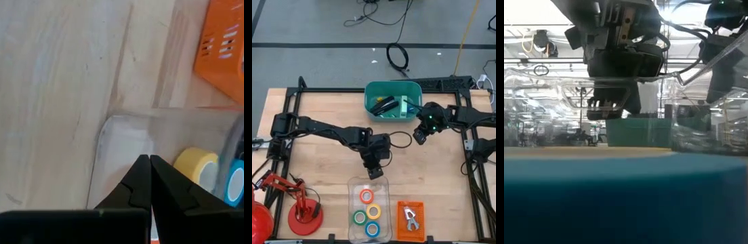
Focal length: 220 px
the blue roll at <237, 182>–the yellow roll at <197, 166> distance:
3.6 in
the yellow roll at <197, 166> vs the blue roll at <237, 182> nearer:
the yellow roll
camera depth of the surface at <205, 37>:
9.1 in
